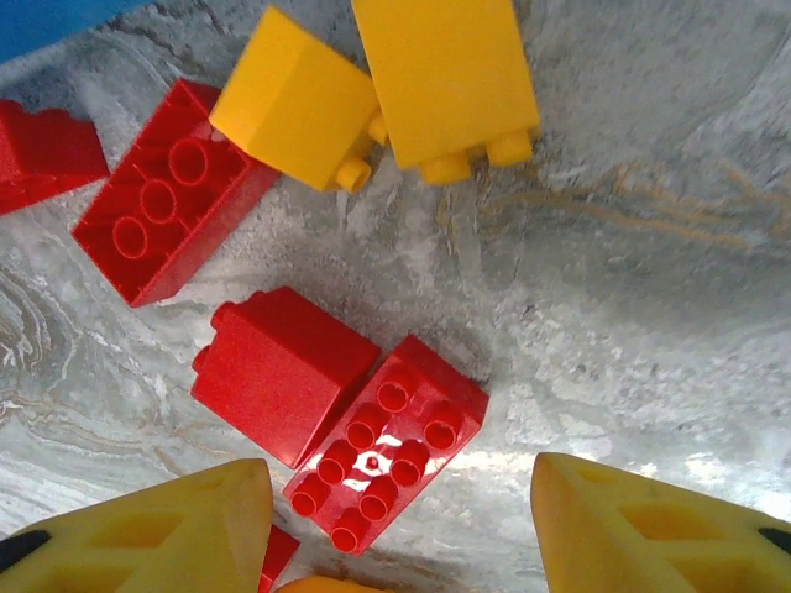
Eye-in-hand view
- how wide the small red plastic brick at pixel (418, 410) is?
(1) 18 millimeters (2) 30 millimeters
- (2)
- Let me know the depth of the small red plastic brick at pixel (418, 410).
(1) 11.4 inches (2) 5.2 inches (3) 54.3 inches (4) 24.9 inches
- (2)
